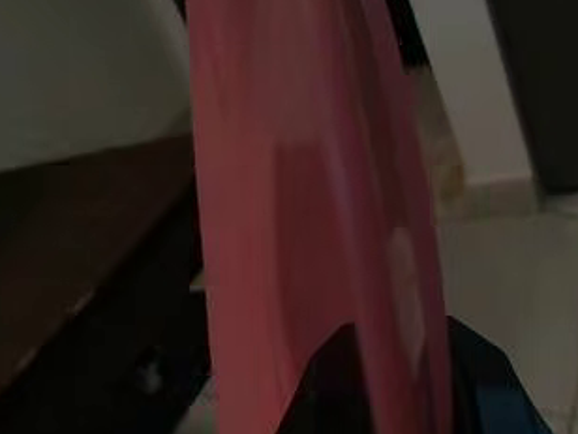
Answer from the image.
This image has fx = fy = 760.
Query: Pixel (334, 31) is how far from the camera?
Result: About 6.9 cm
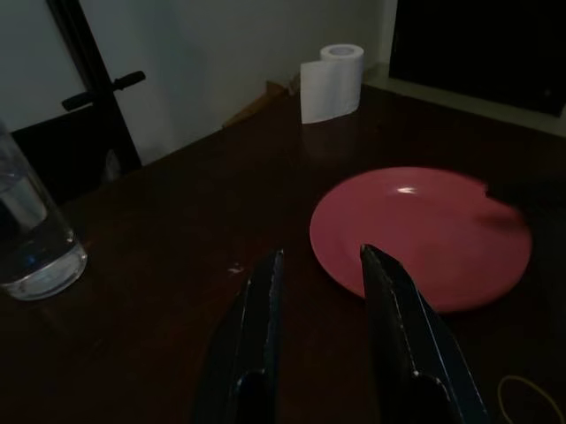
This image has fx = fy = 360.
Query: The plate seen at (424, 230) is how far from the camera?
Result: About 38.8 cm
